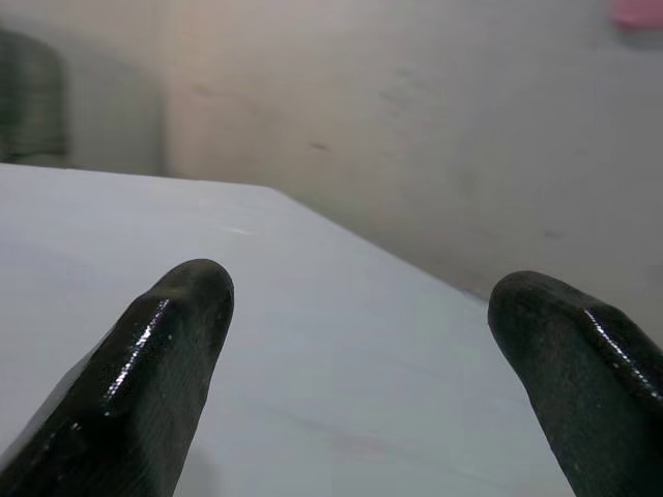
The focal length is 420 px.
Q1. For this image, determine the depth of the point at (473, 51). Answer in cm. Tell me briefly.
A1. Estimated at 79.3 cm.

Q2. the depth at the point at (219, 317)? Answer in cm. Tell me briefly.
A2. Depth: 9.2 cm.

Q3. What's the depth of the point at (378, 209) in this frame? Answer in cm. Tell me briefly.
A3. Its depth is about 89.4 cm.

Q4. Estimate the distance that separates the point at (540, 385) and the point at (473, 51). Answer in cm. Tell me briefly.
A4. ~84.5 cm

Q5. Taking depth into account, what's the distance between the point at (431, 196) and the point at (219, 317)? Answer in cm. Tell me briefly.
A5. Best guess: 77.4 cm.

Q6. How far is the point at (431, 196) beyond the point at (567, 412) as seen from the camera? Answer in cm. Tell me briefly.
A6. Roughly 75.2 cm.

